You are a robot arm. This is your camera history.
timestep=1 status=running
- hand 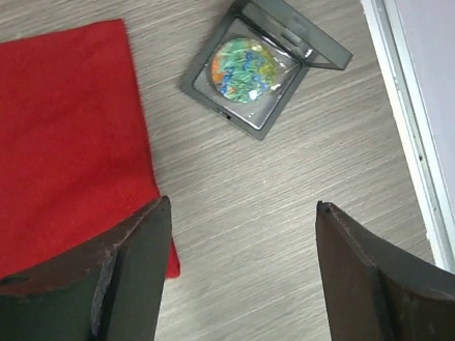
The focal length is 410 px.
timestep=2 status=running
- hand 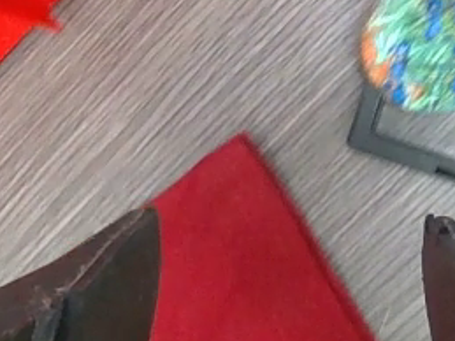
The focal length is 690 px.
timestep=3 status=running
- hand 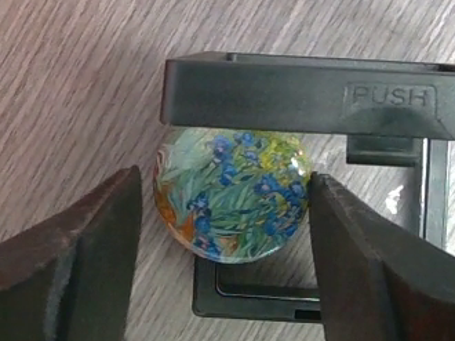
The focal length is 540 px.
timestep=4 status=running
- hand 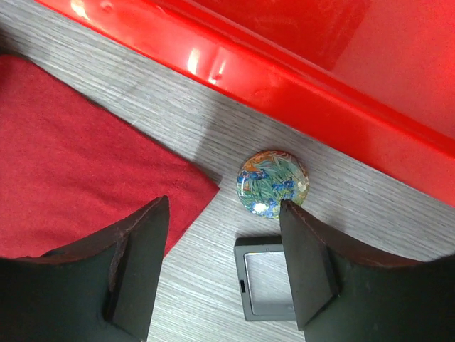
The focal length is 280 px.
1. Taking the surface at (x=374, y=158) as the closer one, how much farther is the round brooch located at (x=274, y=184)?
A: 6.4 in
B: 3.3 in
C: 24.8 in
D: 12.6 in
B: 3.3 in
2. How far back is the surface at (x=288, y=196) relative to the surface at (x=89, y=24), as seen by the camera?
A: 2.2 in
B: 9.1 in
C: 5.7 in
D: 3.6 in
D: 3.6 in
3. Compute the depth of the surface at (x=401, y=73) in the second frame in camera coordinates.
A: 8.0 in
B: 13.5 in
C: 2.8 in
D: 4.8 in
A: 8.0 in
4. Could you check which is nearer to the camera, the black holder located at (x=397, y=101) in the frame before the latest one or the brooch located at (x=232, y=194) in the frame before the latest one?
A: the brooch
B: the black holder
B: the black holder
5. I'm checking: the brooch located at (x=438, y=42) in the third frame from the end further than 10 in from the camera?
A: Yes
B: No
B: No
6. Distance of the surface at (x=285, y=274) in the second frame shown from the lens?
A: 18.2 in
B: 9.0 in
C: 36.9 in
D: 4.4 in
B: 9.0 in
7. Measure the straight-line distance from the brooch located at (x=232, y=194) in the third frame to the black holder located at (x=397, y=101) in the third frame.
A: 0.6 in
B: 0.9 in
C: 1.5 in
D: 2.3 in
D: 2.3 in
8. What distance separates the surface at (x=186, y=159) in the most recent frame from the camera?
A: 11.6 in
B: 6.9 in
B: 6.9 in
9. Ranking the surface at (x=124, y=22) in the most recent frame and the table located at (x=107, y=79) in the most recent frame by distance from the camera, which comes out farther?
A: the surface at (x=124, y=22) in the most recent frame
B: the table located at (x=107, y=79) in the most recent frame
B: the table located at (x=107, y=79) in the most recent frame
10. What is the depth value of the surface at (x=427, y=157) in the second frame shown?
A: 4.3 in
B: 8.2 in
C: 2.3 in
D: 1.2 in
B: 8.2 in
